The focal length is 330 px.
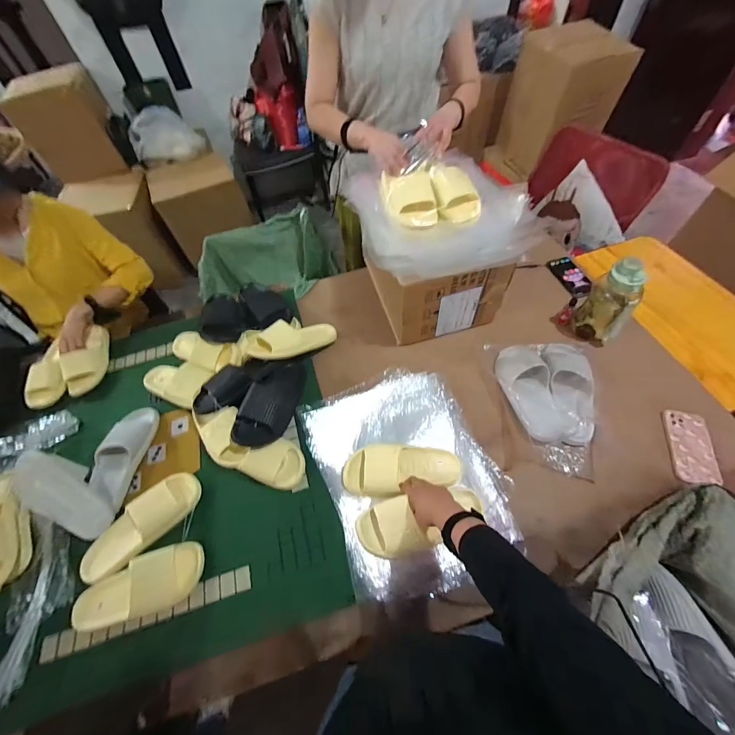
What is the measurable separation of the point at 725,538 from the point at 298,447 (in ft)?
2.627

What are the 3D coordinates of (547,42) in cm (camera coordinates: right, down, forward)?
(78.9, -142.6, 143.3)

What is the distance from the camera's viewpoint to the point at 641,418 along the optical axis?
2.415ft

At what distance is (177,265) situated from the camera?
1.871m

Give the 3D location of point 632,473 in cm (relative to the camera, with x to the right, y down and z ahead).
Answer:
(55.3, 22.3, 68.3)

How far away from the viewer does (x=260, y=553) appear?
657 millimetres

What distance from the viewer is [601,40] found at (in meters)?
1.291

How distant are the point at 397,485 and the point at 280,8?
7.337ft

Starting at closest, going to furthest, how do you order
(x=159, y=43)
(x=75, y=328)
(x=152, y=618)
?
1. (x=152, y=618)
2. (x=75, y=328)
3. (x=159, y=43)

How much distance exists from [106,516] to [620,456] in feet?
3.648

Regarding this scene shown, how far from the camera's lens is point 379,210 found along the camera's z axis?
2.515ft

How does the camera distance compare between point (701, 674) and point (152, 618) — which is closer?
point (701, 674)

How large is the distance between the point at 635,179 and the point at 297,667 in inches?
59.90

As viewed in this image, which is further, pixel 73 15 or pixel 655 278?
pixel 73 15

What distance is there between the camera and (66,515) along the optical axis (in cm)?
69.6

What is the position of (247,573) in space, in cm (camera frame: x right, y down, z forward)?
(-23.4, 40.4, 64.0)

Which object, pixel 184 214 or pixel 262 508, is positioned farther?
pixel 184 214

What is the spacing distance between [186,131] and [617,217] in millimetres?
2016

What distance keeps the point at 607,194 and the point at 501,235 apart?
68.6cm

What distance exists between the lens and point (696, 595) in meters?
0.551

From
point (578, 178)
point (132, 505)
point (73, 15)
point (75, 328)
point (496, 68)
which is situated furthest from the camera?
point (496, 68)

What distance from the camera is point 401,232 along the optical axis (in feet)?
2.498

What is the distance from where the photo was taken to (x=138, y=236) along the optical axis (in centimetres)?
162.3
